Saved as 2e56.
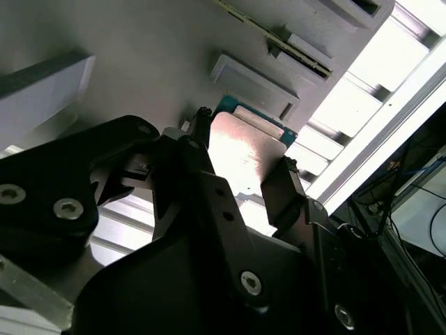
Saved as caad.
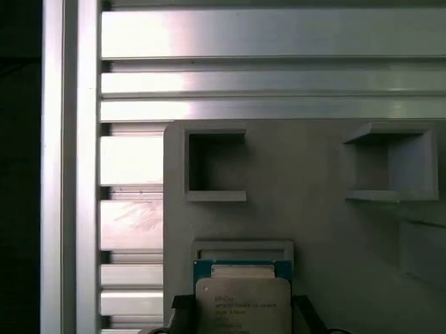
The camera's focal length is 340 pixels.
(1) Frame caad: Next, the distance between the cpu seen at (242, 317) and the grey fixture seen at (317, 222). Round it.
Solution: 8 cm.
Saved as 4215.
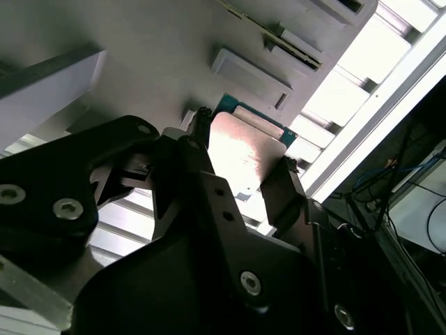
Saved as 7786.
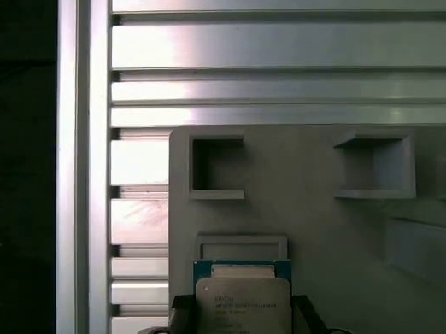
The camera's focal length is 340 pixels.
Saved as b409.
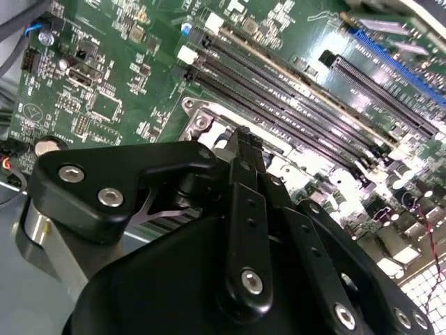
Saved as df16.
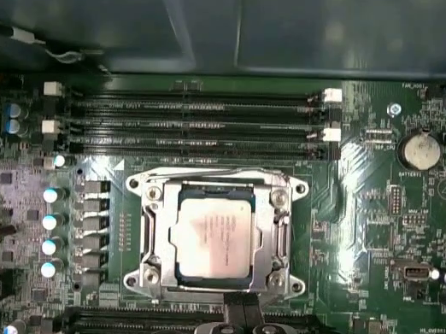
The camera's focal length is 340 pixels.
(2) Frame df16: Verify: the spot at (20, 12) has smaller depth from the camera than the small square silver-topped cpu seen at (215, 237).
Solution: Yes.
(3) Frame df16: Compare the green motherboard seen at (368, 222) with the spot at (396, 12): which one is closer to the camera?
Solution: The spot at (396, 12).
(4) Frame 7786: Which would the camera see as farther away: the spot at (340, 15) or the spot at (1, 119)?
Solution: The spot at (1, 119).
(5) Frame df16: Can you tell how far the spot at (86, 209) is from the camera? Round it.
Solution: 19 cm.
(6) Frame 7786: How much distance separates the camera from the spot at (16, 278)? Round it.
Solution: 104 cm.
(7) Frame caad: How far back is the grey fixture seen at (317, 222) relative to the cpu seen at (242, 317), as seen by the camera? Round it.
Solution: 6 cm.
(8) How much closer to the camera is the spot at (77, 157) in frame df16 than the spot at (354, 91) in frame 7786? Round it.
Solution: 4 cm.
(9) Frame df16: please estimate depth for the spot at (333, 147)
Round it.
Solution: 18 cm.
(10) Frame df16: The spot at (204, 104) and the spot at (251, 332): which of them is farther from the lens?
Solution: The spot at (204, 104).
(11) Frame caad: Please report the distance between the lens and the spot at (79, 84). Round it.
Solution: 21 cm.
